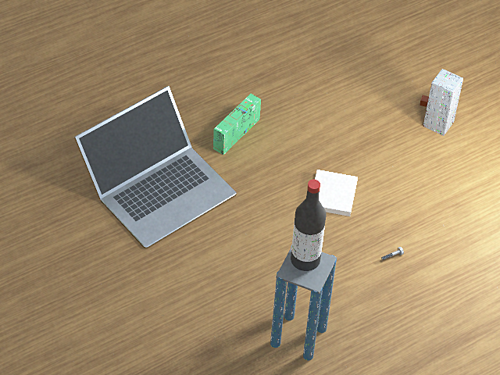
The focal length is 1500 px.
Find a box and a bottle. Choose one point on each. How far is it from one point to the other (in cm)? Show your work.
Box: pixel (337, 191), depth ≈ 433.6 cm
Bottle: pixel (308, 230), depth ≈ 365.4 cm
Offset in the image plane ≈ 14.2 cm
Depth offset = 433.6 − 365.4 = 68.2 cm
Distance = √(offset in the image plane² + depth offset²) = √(14.2² + 68.2²) = 69.7 cm
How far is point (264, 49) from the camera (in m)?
4.717
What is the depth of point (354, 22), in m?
4.811
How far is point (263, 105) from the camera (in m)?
4.568
